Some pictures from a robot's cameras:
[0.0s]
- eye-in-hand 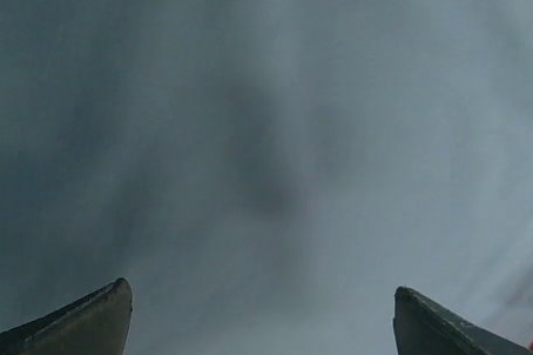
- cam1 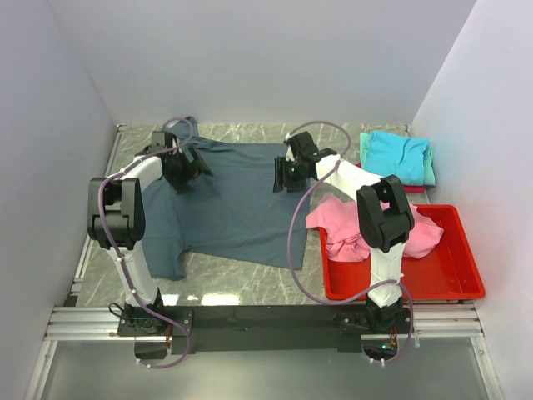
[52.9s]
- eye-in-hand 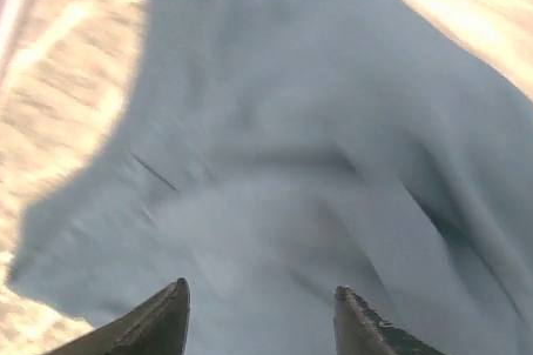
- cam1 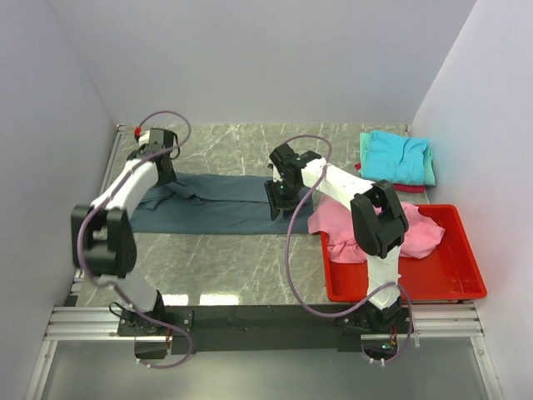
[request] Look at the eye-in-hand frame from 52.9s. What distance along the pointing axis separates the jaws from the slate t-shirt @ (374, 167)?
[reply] around 9.5 cm
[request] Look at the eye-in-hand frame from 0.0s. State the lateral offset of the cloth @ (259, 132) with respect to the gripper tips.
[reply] left 0.2 cm
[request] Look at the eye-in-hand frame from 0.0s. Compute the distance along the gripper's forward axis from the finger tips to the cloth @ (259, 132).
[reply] around 5.5 cm
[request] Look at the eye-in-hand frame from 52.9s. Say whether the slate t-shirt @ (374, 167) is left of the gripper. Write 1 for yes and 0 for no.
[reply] 0
